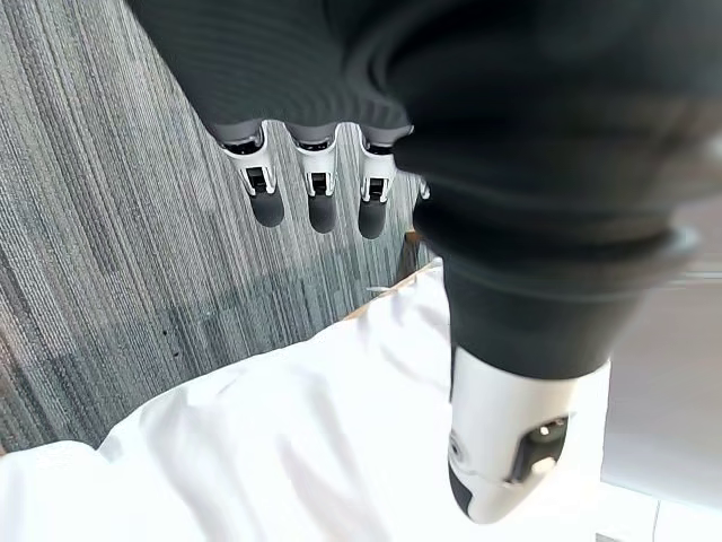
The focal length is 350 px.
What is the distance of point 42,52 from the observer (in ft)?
1.50

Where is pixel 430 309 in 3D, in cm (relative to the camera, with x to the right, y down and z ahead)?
(7.3, 2.2, 41.4)

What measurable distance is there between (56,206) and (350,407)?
20.42 inches

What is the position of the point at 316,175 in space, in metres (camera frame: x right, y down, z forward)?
(-0.024, -0.054, 0.166)

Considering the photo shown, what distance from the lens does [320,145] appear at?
14.3 centimetres

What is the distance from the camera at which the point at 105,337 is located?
549 mm

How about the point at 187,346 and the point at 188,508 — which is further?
the point at 187,346

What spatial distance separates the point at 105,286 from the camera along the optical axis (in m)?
0.54

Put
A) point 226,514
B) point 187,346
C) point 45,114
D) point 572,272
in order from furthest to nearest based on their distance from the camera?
1. point 187,346
2. point 45,114
3. point 226,514
4. point 572,272

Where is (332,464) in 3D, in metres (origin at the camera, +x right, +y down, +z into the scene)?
(-0.022, 0.105, 0.215)

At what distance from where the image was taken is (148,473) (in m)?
0.21

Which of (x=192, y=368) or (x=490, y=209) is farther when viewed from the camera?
(x=192, y=368)

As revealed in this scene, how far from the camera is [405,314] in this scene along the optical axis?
0.41m

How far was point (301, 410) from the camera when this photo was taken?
257 millimetres

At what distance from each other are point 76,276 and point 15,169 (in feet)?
0.50

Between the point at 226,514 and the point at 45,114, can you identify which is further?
the point at 45,114

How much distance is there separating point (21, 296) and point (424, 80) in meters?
0.64

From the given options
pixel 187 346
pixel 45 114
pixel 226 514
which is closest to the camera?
pixel 226 514

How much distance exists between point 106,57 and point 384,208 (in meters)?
0.59

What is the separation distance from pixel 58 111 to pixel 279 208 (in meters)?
0.52

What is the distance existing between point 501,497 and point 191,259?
2.147ft

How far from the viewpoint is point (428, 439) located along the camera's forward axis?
0.24 metres

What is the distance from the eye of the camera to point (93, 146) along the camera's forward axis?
1.673 ft
